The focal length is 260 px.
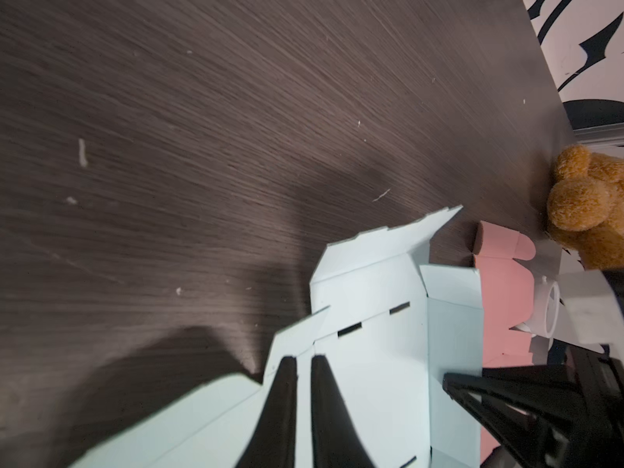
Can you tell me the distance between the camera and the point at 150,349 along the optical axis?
0.12 metres

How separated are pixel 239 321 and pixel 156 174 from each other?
0.08m

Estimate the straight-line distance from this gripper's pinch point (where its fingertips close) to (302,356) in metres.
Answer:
0.09

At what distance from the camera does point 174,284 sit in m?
0.12

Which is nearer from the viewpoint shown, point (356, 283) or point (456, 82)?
point (356, 283)

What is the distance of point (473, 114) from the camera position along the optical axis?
30.0 cm

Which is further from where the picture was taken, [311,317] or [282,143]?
[311,317]

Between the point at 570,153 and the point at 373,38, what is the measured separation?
51.0 centimetres

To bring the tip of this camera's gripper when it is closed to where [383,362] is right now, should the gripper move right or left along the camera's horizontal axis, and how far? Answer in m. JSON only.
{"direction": "right", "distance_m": 0.062}

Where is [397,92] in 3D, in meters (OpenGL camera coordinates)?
(0.070, 0.109, -0.214)

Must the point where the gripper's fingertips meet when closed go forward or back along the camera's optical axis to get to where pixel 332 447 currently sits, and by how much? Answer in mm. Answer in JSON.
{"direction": "back", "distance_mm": 36}

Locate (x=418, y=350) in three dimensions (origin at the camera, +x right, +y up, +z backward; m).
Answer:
(0.092, -0.094, -0.236)

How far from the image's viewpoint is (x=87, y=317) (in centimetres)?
10.6

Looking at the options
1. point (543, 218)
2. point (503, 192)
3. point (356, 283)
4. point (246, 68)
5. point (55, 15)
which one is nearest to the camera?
point (55, 15)

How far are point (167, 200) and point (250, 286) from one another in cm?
6.2

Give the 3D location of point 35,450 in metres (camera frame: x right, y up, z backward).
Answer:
(-0.108, -0.078, -0.101)

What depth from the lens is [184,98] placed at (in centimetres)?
11.9

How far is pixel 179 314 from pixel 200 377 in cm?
3.5

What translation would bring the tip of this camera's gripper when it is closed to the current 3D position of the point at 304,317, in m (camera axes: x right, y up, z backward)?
(-0.001, -0.005, -0.081)

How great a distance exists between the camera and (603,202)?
391mm

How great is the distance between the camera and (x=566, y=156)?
0.49 metres

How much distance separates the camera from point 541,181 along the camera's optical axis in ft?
1.61

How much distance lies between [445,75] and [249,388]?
0.994 ft

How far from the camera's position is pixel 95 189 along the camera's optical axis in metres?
0.10

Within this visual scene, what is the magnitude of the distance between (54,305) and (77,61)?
3.50 inches

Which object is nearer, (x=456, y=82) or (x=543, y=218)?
(x=456, y=82)

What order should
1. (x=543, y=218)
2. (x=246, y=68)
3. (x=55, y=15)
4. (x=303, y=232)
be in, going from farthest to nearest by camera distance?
(x=543, y=218)
(x=303, y=232)
(x=246, y=68)
(x=55, y=15)
